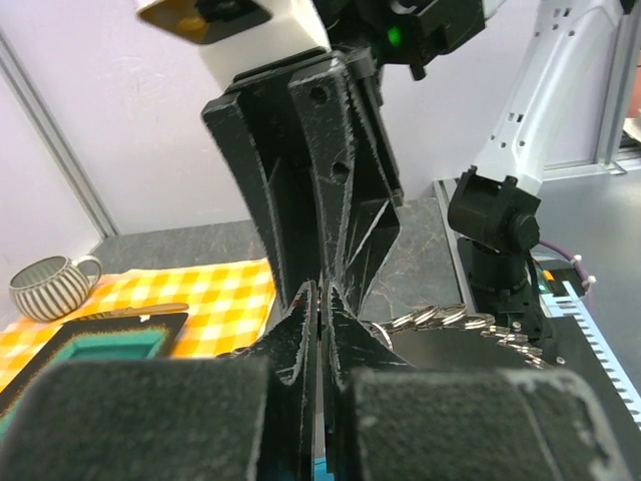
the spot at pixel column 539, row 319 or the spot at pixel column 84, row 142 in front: The spot at pixel column 539, row 319.
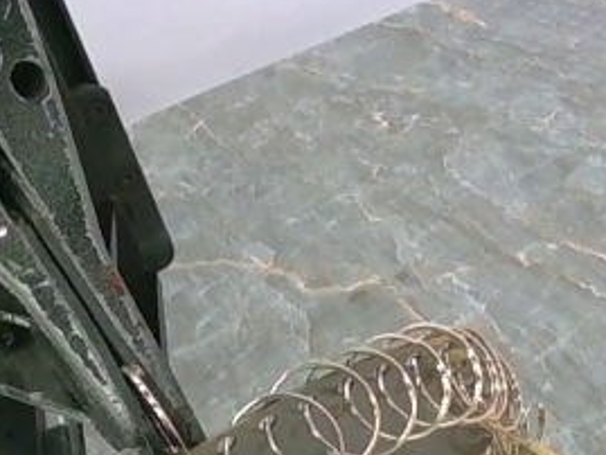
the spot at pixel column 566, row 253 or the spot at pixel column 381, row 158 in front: The spot at pixel column 566, row 253.
